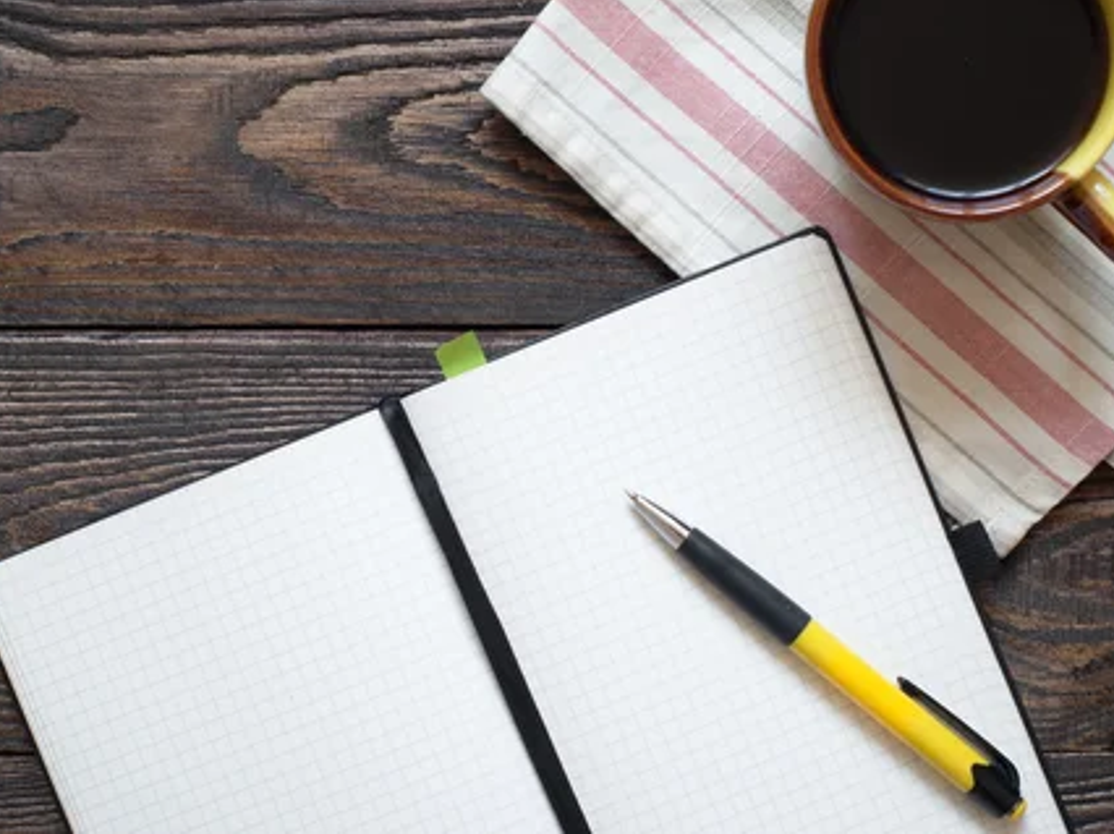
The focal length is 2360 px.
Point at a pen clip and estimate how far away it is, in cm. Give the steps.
Position in the image: (966, 733)
Edges: (900, 678), (1018, 780)
Apparent size = sqrt((1018 - 900)**2 + (780 - 678)**2) = 156 px
Actual size ~ 4.0 cm
Distance = focal length * actual size / apparent size = 2360 * 4.0 / 156 = 60.5 cm
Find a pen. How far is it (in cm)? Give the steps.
Position in the image: (848, 670)
Edges: (628, 492), (1021, 806)
Apparent size = sqrt((1021 - 628)**2 + (806 - 492)**2) = 503 px
Actual size ~ 12.9 cm
Distance = focal length * actual size / apparent size = 2360 * 12.9 / 503 = 60.5 cm
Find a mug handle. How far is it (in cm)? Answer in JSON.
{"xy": [1110, 220], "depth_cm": 58.1}
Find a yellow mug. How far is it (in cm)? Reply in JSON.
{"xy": [1097, 134], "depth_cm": 58.3}
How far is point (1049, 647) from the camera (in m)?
0.637
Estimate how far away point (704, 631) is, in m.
0.617
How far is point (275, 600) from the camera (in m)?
0.627
